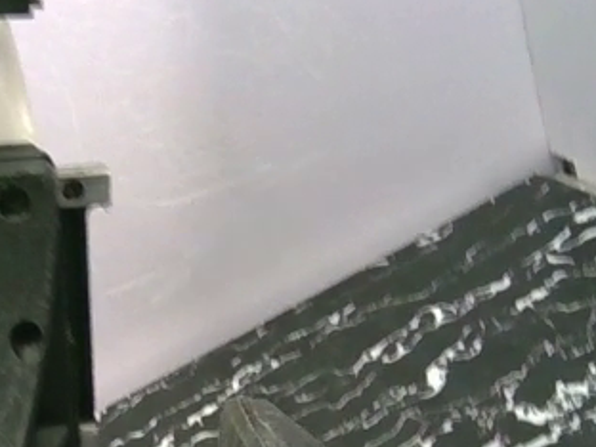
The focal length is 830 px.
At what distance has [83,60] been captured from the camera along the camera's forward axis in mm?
670

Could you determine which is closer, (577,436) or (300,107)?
(577,436)

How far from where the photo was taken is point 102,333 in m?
0.750

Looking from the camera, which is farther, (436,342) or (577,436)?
(436,342)

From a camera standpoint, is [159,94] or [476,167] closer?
[159,94]

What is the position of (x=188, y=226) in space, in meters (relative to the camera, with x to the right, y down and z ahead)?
(-0.102, 0.003, 0.757)

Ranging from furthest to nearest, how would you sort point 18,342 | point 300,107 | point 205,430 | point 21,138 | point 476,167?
point 476,167
point 300,107
point 205,430
point 21,138
point 18,342

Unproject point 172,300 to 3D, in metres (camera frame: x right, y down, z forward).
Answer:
(-0.119, 0.073, 0.775)

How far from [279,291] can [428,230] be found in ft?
0.502

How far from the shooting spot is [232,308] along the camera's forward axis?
31.00 inches

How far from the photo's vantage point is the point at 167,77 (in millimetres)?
705

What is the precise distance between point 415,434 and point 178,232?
11.05 inches

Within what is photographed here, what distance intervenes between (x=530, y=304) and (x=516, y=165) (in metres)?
0.216

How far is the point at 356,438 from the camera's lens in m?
0.617

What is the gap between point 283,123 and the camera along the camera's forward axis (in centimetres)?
76.5

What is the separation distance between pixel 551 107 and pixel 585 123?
4.4cm

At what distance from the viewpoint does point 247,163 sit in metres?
0.763

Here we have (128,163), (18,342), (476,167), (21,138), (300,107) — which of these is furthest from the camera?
(476,167)

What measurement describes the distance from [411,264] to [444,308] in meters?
0.078

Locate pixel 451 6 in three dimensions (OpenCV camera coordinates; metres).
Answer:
(0.128, -0.188, 0.798)

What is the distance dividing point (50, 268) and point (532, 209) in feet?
2.216

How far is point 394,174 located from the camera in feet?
2.728

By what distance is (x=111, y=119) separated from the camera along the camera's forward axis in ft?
2.284
